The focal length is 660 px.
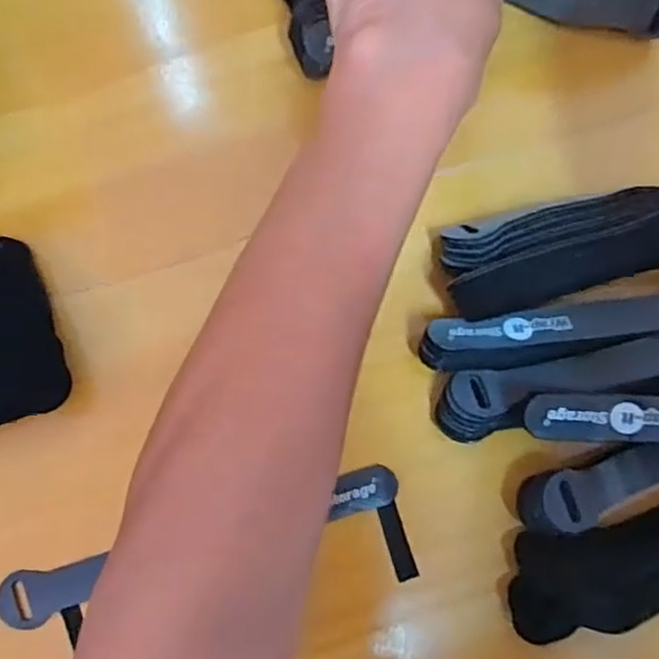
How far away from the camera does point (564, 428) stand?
29.5 cm

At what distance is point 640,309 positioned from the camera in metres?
0.330

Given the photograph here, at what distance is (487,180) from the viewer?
35.5 centimetres

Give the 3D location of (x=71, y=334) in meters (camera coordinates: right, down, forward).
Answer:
(-0.132, 0.004, 0.323)

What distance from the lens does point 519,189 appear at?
353 mm

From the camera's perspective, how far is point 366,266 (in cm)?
21.8

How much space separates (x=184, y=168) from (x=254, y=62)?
65mm

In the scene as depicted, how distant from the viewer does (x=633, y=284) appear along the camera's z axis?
335 millimetres

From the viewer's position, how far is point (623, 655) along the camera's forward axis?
327 mm

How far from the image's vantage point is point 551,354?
0.320 m

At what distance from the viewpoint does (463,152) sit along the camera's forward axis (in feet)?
1.169

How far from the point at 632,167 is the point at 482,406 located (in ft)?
0.479

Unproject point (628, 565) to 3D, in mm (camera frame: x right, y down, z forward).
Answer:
(135, 111, 311)

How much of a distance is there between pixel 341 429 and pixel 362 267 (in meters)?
0.053

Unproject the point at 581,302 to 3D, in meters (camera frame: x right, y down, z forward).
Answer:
(0.116, -0.010, 0.333)

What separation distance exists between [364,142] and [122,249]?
0.531 ft
